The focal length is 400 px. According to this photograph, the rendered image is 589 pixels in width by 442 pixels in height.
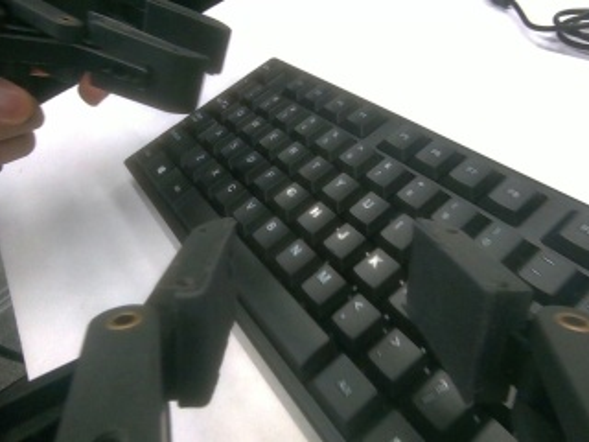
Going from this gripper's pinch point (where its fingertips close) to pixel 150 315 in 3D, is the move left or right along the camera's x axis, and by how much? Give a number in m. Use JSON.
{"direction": "left", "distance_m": 0.031}

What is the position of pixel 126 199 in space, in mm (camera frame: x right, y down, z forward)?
(-109, -14, 256)

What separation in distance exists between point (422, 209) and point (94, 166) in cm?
23.6

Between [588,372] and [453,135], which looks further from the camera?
[453,135]

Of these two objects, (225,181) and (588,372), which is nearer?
(588,372)

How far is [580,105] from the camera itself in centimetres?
20.9

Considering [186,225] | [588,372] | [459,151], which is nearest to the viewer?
[588,372]

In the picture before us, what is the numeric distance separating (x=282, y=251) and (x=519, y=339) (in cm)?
11.7

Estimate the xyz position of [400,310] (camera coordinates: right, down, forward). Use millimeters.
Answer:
(37, 31, 142)

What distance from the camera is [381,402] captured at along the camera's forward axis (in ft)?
0.417

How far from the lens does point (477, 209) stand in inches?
6.35

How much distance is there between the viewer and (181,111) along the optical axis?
0.156 m

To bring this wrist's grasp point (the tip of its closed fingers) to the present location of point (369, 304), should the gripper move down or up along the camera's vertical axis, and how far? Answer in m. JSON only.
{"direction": "down", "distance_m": 0.024}

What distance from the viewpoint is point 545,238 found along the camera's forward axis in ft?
0.481

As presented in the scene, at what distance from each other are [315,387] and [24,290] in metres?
0.190

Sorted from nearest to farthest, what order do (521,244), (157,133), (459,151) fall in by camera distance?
1. (521,244)
2. (459,151)
3. (157,133)

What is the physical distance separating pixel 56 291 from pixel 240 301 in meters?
0.123

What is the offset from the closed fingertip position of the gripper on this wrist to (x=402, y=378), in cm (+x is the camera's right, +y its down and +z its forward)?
(2.8, 4.4, 1.6)

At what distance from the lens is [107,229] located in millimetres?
243

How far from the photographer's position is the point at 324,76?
0.946ft

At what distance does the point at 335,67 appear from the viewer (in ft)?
0.955

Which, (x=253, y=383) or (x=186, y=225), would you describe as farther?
(x=186, y=225)

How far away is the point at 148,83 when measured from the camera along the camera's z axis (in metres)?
0.147

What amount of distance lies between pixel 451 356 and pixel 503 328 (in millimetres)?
15

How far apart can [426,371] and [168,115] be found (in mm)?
263

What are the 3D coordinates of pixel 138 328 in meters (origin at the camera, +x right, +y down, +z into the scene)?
(-0.026, 0.018, 0.065)

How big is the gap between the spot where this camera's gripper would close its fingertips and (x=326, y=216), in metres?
0.066
